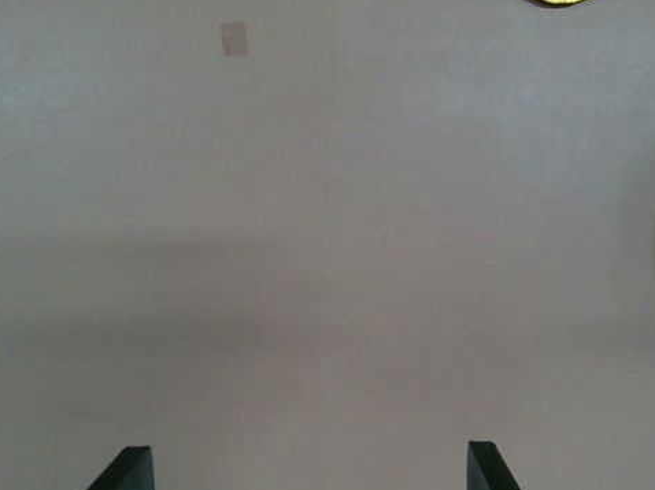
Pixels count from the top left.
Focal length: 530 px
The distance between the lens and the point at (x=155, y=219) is 54.8 centimetres.
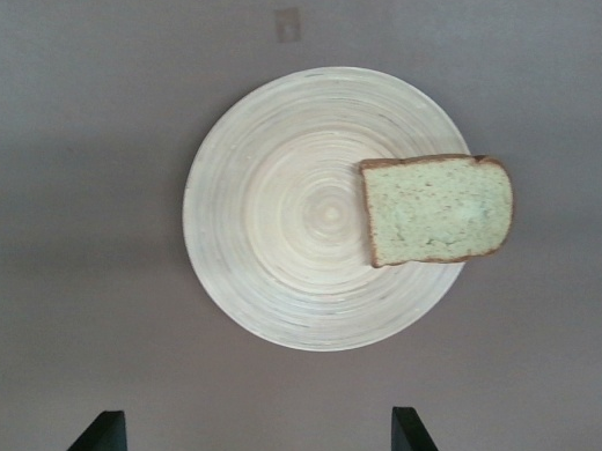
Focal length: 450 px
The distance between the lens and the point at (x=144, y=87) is 44.5 centimetres.
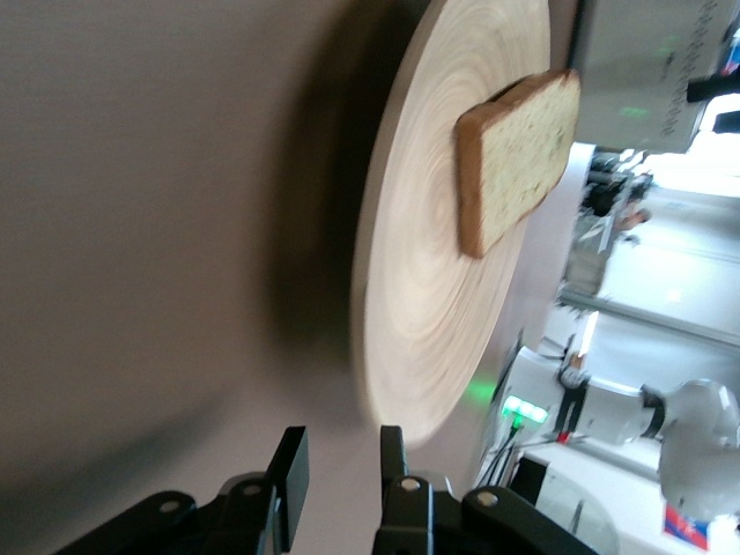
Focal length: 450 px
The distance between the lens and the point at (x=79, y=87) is 11.2 centimetres.
